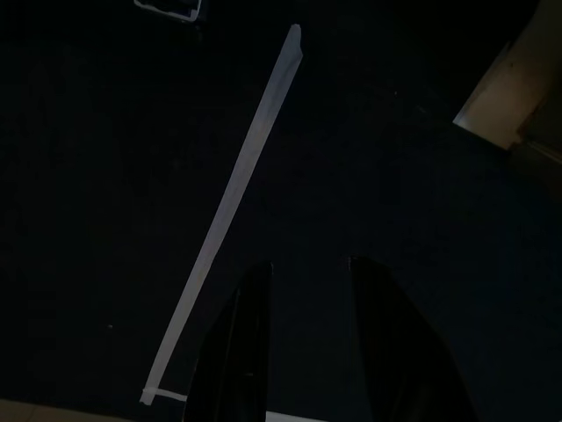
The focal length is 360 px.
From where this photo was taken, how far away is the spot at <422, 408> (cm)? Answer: 6.1 centimeters
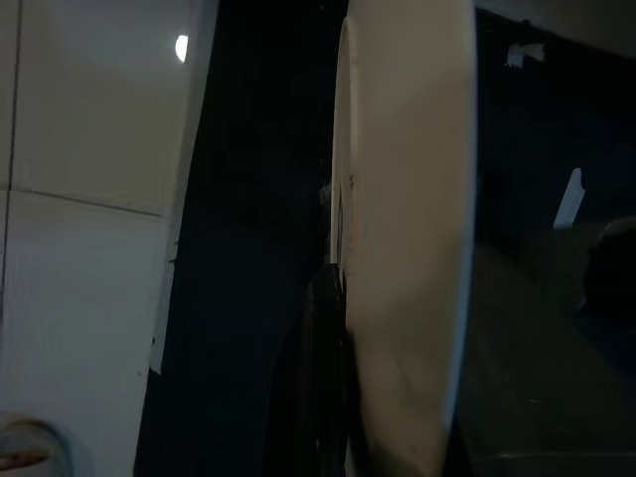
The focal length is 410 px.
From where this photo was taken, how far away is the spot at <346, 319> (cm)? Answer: 7.7 centimeters
